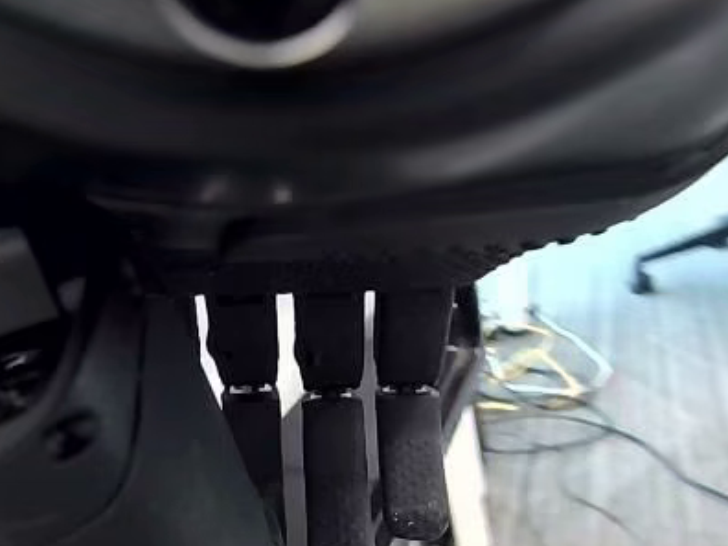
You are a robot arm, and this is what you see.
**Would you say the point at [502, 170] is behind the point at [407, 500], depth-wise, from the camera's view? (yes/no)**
No.

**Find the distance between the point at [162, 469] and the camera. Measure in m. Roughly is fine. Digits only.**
0.06

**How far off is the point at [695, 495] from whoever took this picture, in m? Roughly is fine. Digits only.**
0.94

